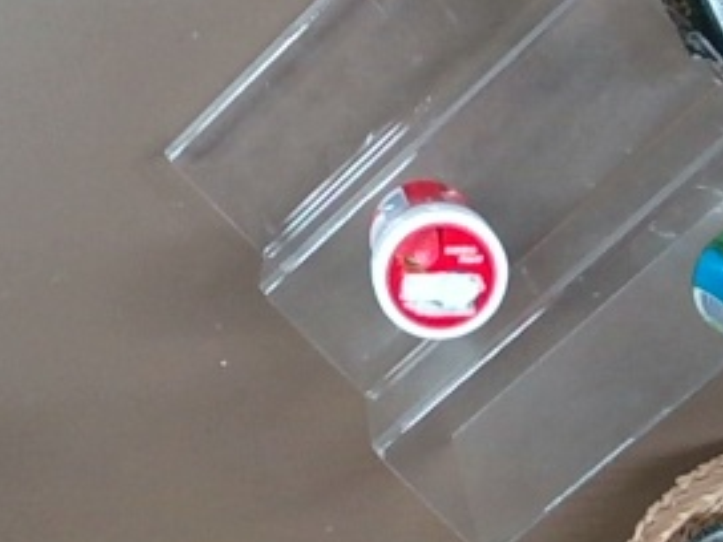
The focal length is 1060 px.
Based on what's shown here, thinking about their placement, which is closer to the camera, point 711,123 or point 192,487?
point 711,123

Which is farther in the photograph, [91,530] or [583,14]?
[91,530]

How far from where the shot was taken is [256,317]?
1.965 feet

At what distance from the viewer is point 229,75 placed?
22.14 inches

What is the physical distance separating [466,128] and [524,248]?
0.08 meters

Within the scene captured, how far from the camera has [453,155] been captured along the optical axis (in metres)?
0.57

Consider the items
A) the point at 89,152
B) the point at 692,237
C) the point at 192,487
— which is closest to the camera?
the point at 692,237

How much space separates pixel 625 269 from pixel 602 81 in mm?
104

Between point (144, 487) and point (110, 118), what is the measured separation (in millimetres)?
218

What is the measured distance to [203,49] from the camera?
559 millimetres

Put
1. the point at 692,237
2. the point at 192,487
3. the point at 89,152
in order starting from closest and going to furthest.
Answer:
the point at 692,237 < the point at 89,152 < the point at 192,487

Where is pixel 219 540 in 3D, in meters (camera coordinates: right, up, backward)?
(-0.086, -0.163, -0.634)

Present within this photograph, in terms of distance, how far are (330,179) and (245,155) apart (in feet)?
0.16

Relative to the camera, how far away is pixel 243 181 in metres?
0.58

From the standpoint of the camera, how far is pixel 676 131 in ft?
1.89

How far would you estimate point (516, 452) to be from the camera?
580 mm

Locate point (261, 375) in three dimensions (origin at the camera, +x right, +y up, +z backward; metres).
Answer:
(-0.057, -0.060, -0.608)

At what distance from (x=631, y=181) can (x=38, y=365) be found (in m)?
0.35

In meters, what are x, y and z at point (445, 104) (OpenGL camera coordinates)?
(0.045, 0.089, -0.568)

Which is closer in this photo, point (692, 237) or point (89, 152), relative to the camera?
point (692, 237)

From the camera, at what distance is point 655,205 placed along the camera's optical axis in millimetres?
574

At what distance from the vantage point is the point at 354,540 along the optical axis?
636mm

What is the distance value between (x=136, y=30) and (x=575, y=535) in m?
0.39
